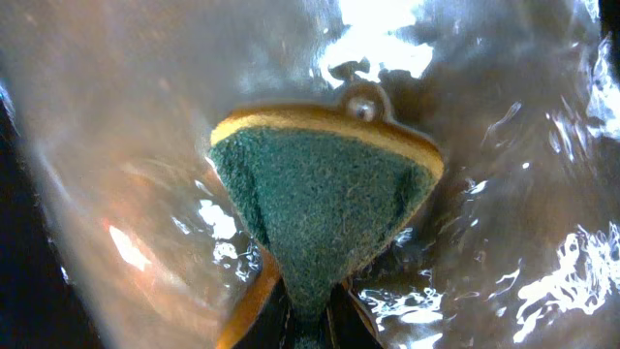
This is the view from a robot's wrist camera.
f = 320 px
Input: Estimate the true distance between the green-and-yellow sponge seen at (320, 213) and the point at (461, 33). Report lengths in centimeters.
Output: 5.9
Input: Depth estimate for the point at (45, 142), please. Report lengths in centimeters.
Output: 10.7
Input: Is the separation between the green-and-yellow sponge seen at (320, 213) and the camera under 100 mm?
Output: Yes
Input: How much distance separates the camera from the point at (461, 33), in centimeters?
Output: 8.0
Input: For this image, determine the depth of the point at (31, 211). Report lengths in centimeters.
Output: 10.9
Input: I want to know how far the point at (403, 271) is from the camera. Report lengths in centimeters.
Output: 9.6
